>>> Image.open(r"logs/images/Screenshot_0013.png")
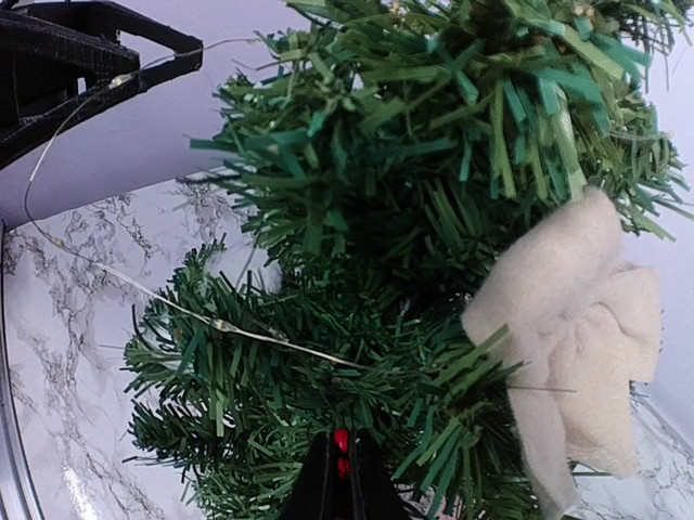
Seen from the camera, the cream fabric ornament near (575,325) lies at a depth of 3.7 inches.
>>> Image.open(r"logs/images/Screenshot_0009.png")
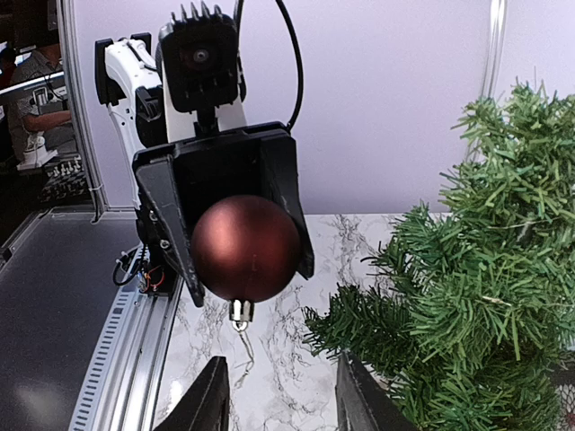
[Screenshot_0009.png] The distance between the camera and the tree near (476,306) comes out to 4.5 inches.
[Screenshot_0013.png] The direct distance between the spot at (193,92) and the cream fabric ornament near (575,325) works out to 26.4 inches.
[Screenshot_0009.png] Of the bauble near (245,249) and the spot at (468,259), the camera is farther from the spot at (468,259).
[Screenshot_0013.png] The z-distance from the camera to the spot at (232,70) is 23.9 inches.
